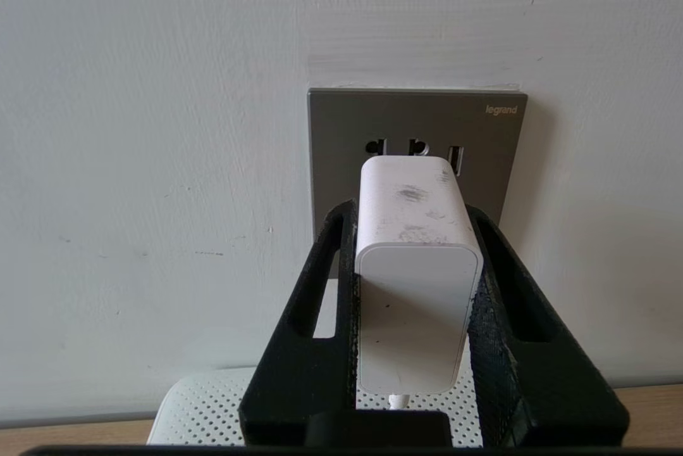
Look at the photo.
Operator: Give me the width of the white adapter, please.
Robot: About 1.1 inches.
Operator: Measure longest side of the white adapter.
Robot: About 2.8 inches.
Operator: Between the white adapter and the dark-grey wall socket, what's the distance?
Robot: About 3.4 inches.
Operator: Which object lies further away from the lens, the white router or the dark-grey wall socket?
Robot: The white router.
